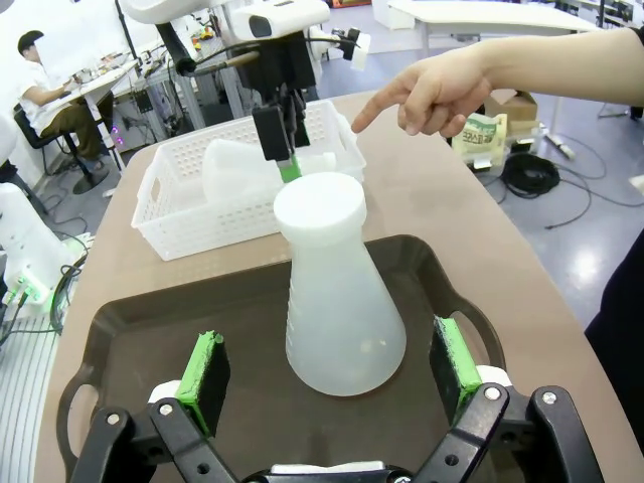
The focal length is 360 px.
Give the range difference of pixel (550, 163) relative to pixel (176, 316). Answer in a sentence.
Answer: With pixel (176, 316) set to zero depth, pixel (550, 163) sits at 143.7 centimeters.
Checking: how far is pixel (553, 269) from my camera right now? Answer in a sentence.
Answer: Pixel (553, 269) has a depth from the camera of 138.9 centimeters.
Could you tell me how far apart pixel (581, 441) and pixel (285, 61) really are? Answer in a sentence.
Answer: The 3D distance between pixel (581, 441) and pixel (285, 61) comes to 38.3 centimeters.
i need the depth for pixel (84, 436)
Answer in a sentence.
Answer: Pixel (84, 436) sits 28.1 centimeters from the camera.
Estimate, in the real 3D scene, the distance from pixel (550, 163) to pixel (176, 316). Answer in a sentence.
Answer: The 3D distance between pixel (550, 163) and pixel (176, 316) comes to 215.6 centimeters.
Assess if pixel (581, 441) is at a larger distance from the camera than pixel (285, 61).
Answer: no
